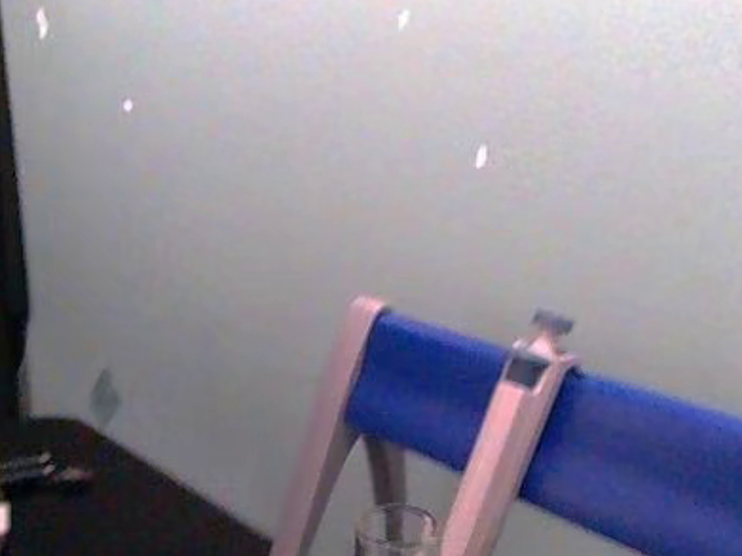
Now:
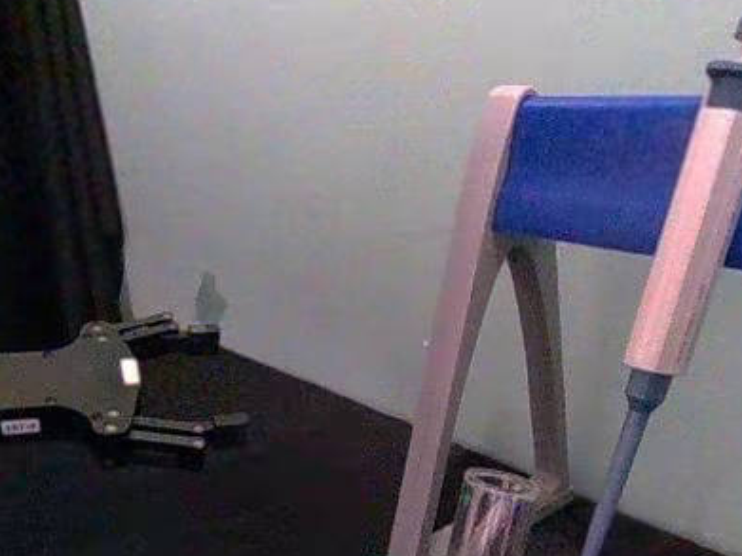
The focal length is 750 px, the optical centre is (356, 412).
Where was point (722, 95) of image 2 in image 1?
[517, 373]
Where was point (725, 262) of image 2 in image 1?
[517, 497]
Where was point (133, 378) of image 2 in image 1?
[2, 525]
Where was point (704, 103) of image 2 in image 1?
[504, 375]
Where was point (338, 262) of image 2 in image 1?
[227, 386]
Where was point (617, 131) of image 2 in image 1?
[448, 363]
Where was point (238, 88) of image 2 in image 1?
[151, 210]
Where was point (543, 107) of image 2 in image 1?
[393, 325]
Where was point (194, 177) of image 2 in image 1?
[102, 279]
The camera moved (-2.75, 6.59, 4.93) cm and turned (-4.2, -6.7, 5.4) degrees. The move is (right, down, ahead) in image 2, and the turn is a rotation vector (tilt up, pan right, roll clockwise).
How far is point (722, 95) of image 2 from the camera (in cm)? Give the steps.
In image 1: (517, 373)
Lens distortion: small
Without the rotation = (517, 373) rotated by (4.2, 6.7, -5.4) degrees = (606, 296)
Parallax in y = 296 - 95 = 201 px
Pixels from centre = 296 - 412 = -116 px
Depth = (focal length * move down - pixels from centre * move ahead) / parallax = (750 * 6.59 - (-116) * 4.93) / 201 = (4942.5 - (-571.88)) / 201 = 5514.38 / 201 = 27.4 cm
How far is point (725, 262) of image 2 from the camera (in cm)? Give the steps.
In image 1: (517, 497)
Lens distortion: small
Without the rotation = (517, 497) rotated by (4.2, 6.7, -5.4) degrees = (615, 423)
Parallax in y = 423 - 262 = 161 px
Pixels from centre = 423 - 412 = 11 px
Depth = (focal length * move down - pixels from centre * move ahead) / parallax = (750 * 6.59 - 11 * 4.93) / 161 = (4942.5 - 54.23) / 161 = 4888.27 / 161 = 30.4 cm
